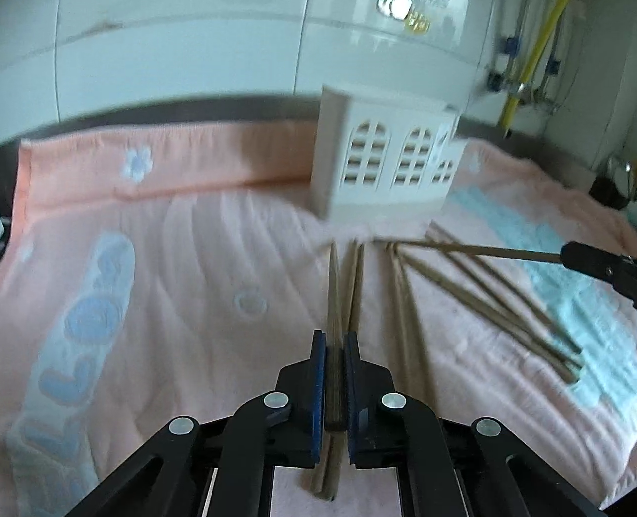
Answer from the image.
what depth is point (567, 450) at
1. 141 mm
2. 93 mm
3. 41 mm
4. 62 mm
1
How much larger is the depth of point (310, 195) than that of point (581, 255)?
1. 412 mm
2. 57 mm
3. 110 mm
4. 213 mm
4
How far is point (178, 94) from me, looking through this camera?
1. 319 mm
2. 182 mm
1
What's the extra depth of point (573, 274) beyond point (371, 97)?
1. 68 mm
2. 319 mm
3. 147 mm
1
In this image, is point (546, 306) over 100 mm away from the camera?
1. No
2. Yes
2
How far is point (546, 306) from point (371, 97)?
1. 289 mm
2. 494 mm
1
